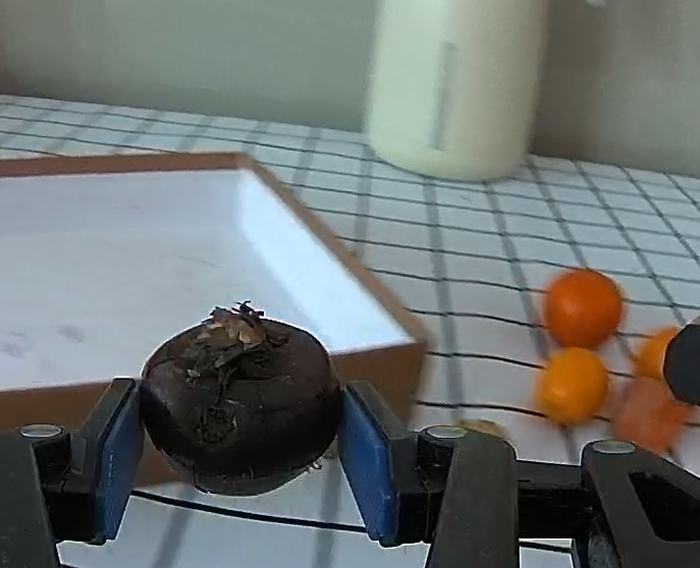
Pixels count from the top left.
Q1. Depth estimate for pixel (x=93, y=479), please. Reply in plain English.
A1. Pixel (x=93, y=479) sits about 0.099 meters away.

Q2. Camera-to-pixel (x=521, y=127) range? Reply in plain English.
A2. It's 0.573 meters away.

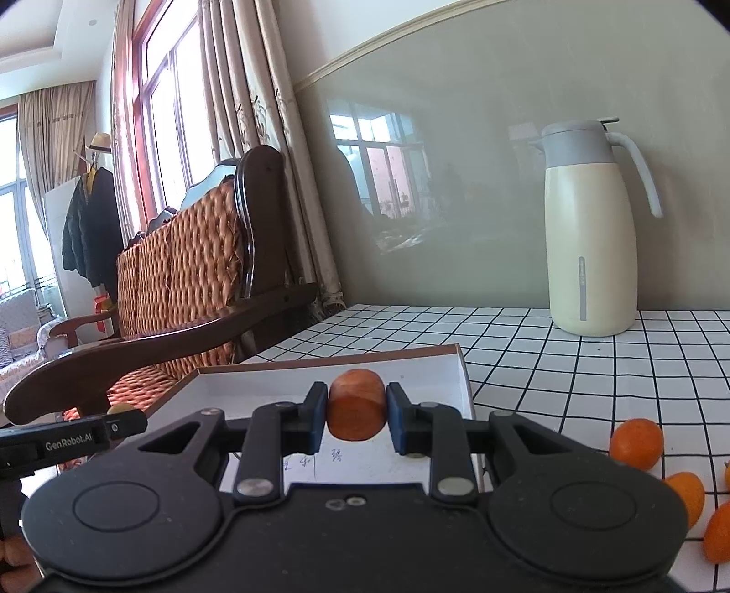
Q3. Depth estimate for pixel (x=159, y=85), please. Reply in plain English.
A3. Pixel (x=159, y=85) sits about 1.416 meters away.

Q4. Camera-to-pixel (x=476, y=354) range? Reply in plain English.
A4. It's 0.403 meters away.

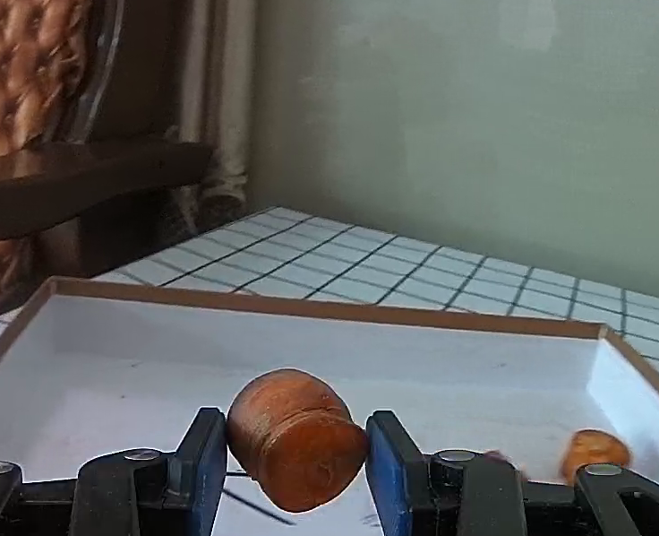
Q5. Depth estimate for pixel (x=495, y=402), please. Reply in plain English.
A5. Pixel (x=495, y=402) sits about 0.366 meters away.

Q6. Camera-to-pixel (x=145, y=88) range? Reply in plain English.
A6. It's 0.657 meters away.

